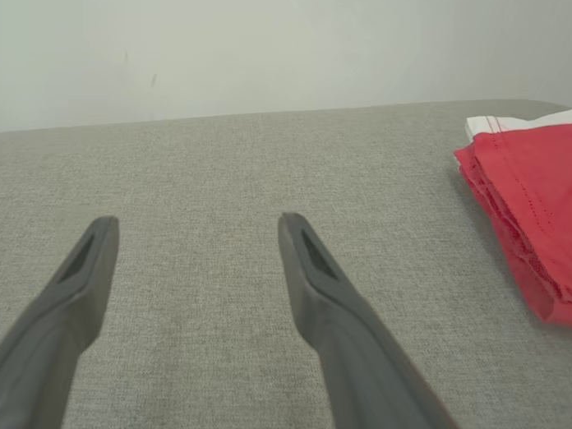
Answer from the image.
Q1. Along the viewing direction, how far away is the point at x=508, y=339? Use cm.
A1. Roughly 20.0 centimetres.

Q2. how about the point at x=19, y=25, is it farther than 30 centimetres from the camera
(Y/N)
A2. Y

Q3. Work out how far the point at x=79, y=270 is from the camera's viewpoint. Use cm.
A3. The camera is 8.5 centimetres from the point at x=79, y=270.

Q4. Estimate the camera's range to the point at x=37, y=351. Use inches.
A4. 2.5 inches.

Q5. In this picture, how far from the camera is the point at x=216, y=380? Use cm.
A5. The point at x=216, y=380 sits about 17.5 centimetres away.

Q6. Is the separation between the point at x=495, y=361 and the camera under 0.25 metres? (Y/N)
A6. Y

